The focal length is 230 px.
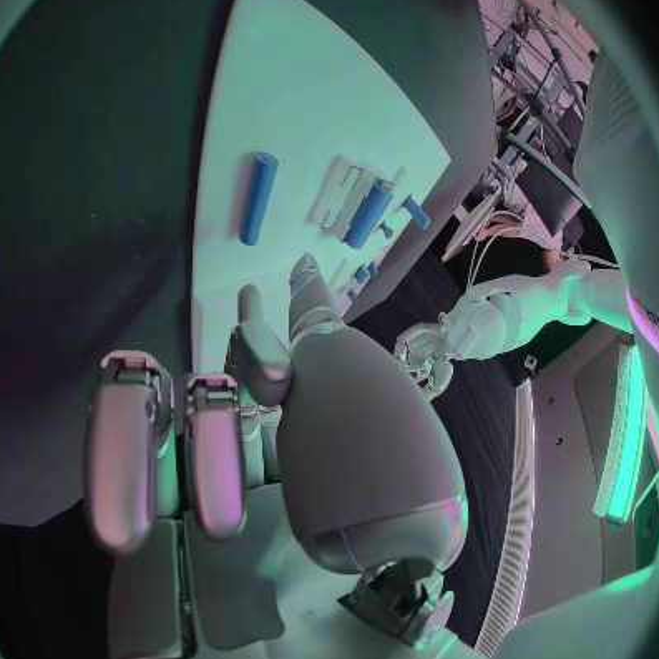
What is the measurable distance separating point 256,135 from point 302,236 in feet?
0.35

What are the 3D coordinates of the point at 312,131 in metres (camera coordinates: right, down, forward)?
(-0.008, -0.107, 0.130)

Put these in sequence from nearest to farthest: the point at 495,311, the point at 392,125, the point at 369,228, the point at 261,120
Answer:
the point at 261,120, the point at 392,125, the point at 369,228, the point at 495,311

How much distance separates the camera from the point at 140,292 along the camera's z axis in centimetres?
11.5

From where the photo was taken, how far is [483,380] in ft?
6.54

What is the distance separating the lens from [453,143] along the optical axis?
0.29 m

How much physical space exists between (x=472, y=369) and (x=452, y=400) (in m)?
0.55

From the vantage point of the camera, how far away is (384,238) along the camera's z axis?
352 millimetres

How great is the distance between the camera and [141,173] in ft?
0.24

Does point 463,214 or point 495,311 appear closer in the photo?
point 495,311

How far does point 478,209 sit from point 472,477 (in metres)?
1.58

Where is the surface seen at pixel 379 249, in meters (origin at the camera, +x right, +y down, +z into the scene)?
(0.087, -0.110, 0.377)

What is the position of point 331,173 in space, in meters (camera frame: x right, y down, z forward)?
(0.004, -0.104, 0.172)

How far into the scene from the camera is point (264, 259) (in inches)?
7.57

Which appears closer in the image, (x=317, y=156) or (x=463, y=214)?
(x=317, y=156)

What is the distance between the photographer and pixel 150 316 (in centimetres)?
13.4

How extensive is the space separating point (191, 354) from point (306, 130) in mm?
198

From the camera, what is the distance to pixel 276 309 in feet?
0.90

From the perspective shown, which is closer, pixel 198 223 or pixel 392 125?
pixel 198 223

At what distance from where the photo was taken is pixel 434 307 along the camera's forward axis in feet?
6.23

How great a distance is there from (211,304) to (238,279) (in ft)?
0.10

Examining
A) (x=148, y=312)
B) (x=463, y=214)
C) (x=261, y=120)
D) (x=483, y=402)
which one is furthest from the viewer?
(x=483, y=402)
